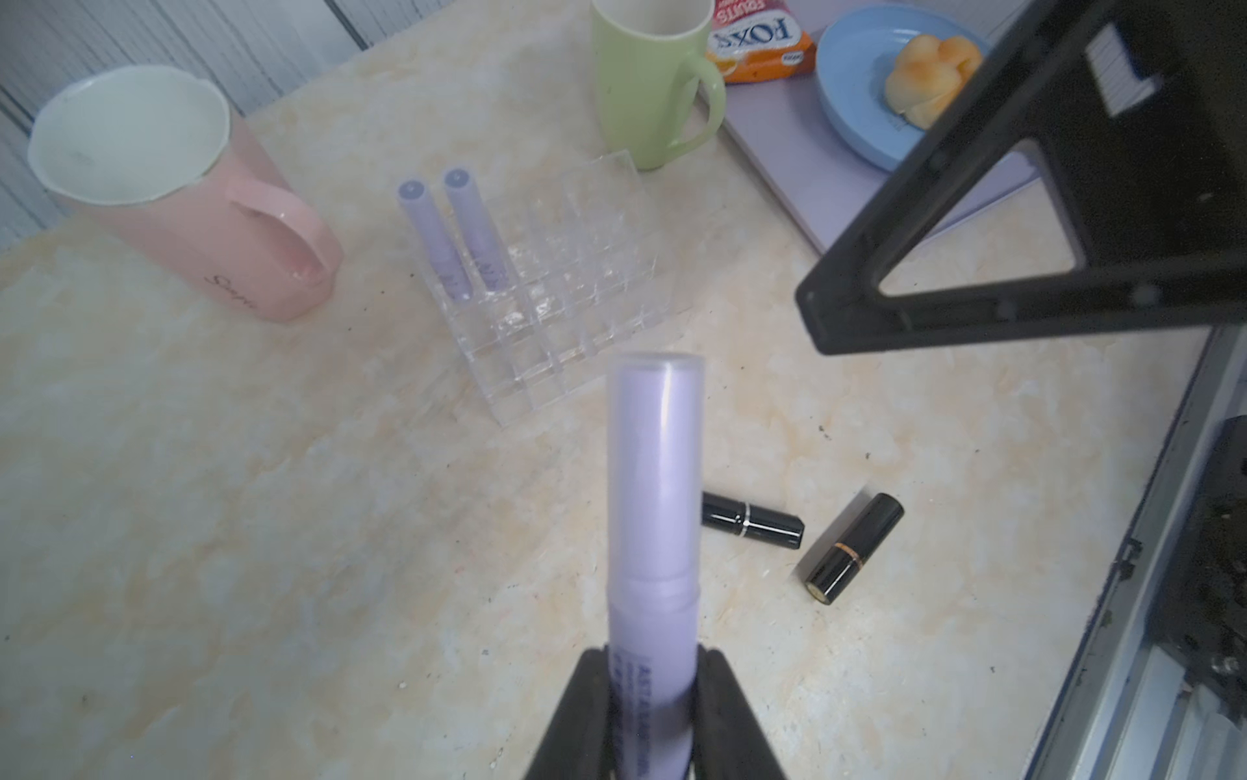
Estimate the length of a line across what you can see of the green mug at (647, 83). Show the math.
True size ~ 8.5 cm
Edges: (595, 87), (722, 78)
Apparent size = sqrt((722 - 595)**2 + (87 - 78)**2) = 127 px
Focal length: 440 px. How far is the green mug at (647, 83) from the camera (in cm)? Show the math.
Distance from the camera = focal length * true size / apparent size = 440 * 8.5 / 127 = 29.4 cm
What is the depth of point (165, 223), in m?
0.202
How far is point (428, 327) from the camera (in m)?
0.302
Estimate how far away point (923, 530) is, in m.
0.291
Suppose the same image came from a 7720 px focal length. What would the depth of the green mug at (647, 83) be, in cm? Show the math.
Distance from the camera = focal length * true size / apparent size = 7720 * 8.5 / 127 = 516.7 cm
